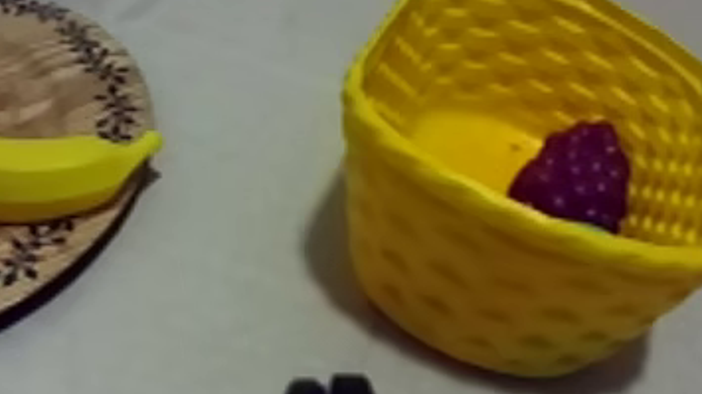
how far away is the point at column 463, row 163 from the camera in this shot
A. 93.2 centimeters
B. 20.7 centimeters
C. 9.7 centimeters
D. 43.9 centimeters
D. 43.9 centimeters
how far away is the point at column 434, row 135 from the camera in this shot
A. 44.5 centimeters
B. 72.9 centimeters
A. 44.5 centimeters
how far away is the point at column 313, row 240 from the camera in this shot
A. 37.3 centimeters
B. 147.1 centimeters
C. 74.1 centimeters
A. 37.3 centimeters
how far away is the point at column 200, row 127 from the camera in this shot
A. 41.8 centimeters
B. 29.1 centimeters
A. 41.8 centimeters
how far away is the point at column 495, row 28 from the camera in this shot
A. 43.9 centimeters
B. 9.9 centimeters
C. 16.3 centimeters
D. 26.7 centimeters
A. 43.9 centimeters
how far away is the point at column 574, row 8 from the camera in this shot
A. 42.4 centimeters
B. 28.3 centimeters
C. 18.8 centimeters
A. 42.4 centimeters
